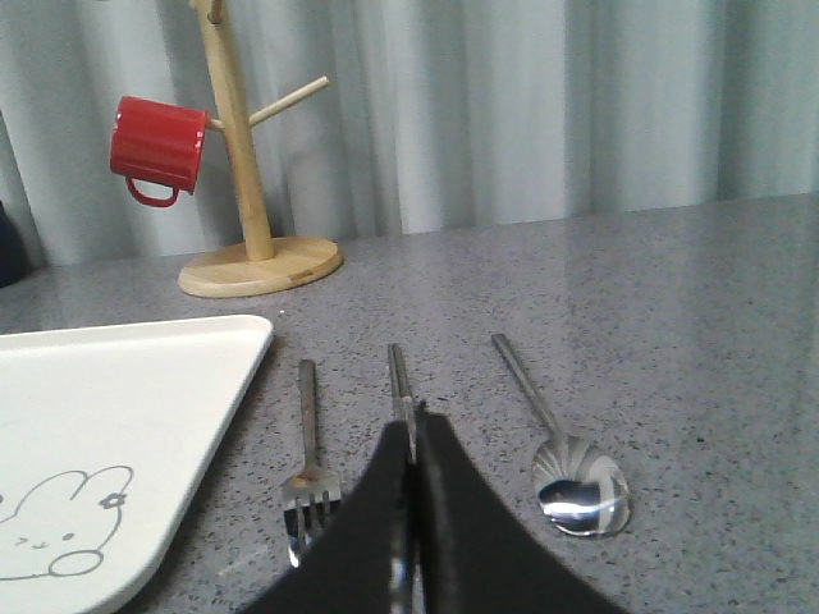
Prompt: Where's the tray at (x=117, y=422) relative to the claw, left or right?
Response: left

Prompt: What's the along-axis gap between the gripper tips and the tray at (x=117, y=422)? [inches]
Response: 8.0

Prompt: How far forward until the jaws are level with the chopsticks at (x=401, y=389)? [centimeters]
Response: 21.5

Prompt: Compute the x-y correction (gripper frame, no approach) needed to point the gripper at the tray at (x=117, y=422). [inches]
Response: left by 6.4 / down by 4.7

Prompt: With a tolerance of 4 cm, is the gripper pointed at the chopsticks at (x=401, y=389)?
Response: nope

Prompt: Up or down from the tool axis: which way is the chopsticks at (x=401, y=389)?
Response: down

